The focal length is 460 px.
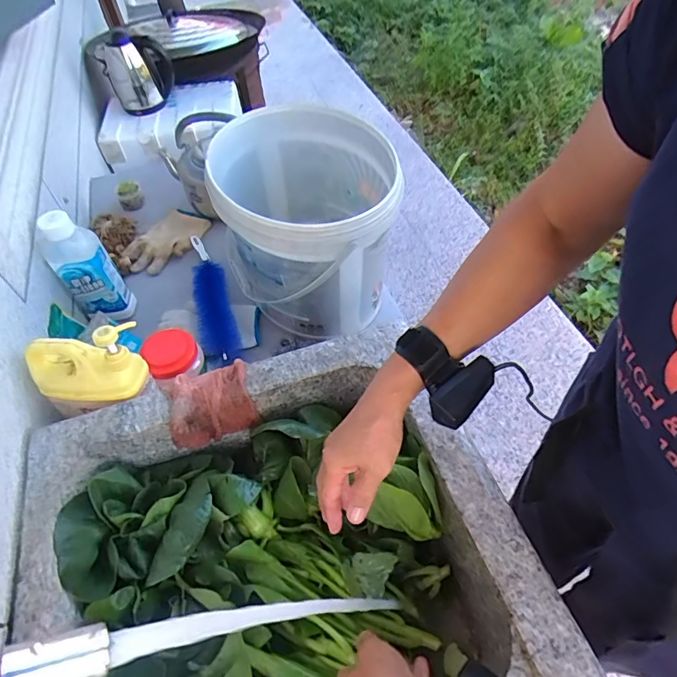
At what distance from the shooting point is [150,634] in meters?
0.246

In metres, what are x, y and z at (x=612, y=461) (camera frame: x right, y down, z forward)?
(0.223, 0.100, 0.376)

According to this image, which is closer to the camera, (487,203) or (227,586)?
(227,586)

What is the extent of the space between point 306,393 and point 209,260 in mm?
482

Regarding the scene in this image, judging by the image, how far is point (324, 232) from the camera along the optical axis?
647 millimetres

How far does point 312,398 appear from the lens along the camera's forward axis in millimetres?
671

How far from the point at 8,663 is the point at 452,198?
7.131 feet

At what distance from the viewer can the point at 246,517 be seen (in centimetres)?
60.9

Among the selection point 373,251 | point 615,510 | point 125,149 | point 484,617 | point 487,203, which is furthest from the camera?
point 487,203

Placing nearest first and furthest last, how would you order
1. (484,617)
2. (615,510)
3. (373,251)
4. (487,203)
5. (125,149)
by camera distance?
1. (615,510)
2. (484,617)
3. (373,251)
4. (125,149)
5. (487,203)

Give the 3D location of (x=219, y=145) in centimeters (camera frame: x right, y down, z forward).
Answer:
(-21.3, -34.6, 82.1)

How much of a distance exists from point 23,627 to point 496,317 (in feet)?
1.833

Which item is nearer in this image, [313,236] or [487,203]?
[313,236]

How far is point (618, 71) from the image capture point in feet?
0.937

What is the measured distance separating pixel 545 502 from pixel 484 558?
189 millimetres

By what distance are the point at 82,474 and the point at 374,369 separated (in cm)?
40.5

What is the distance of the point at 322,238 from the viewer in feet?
2.136

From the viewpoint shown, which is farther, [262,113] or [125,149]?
[125,149]

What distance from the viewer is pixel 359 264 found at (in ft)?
2.344

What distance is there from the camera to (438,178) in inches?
87.73

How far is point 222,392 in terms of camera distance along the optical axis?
0.614 meters

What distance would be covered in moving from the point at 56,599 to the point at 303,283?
50.6cm

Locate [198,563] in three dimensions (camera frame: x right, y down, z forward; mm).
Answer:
(-177, 284, 581)
